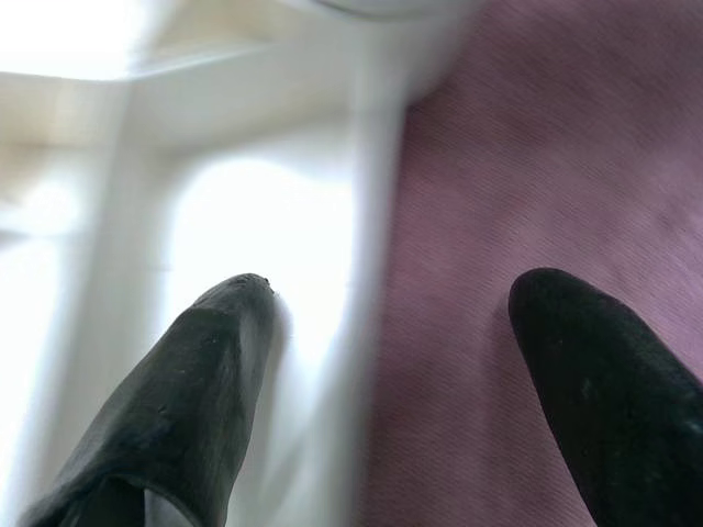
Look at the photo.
- Distance, pixel (326,350) to pixel (308,124) in cm? A rough figure will do. Leave out the unit.
= 6
- What is the distance between the camera and pixel (326,350) in cm? A rough figure will do. Leave out the unit.
= 11
- Let me check the distance from pixel (271,172) to pixel (459,181). Give it in cm. A rough figure will do. Leave out the unit.
= 5
